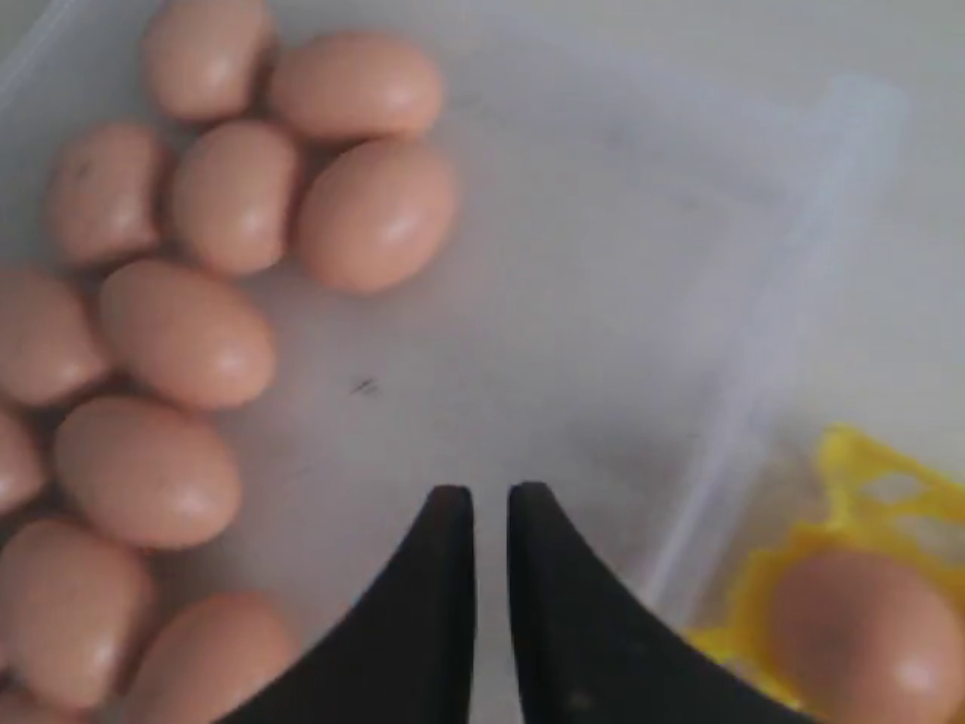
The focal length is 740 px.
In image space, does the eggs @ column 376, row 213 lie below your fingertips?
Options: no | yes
no
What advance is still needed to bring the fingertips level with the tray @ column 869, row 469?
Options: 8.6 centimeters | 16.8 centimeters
8.6 centimeters
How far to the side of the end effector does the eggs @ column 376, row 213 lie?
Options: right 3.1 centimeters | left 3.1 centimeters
left 3.1 centimeters
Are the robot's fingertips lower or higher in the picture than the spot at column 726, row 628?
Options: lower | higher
higher
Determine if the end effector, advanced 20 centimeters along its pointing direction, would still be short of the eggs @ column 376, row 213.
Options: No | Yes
No
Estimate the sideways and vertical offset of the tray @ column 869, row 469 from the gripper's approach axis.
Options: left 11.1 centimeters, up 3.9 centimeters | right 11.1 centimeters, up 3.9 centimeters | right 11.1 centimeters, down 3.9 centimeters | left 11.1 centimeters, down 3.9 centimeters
right 11.1 centimeters, down 3.9 centimeters
